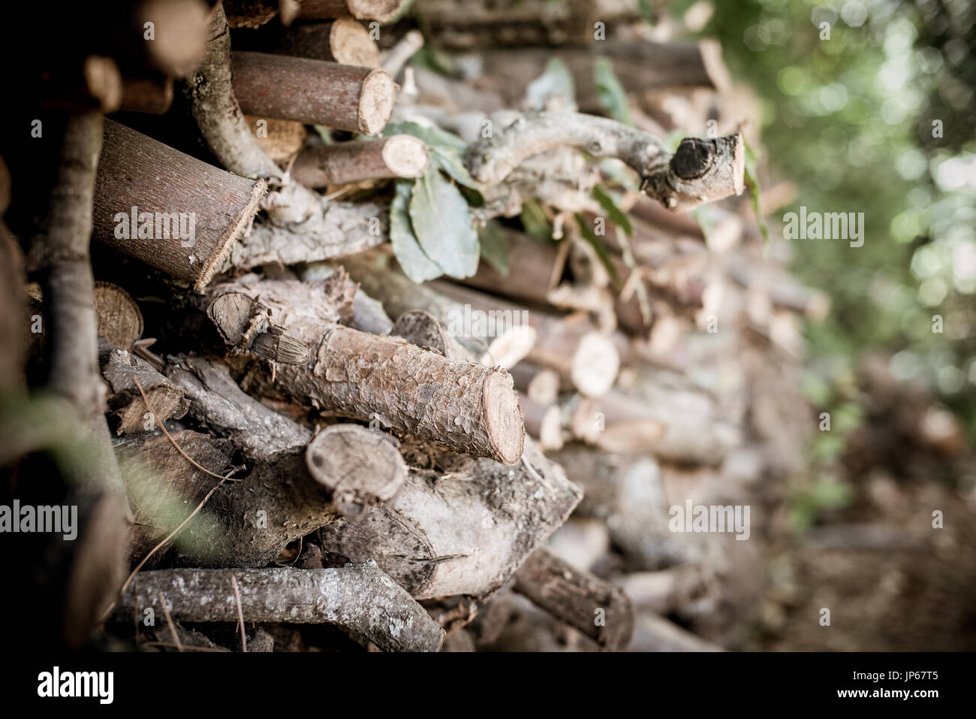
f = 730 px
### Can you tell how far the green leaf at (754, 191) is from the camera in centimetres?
62.7

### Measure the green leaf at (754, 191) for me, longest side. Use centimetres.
9.7

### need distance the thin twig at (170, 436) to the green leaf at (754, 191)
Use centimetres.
49.8

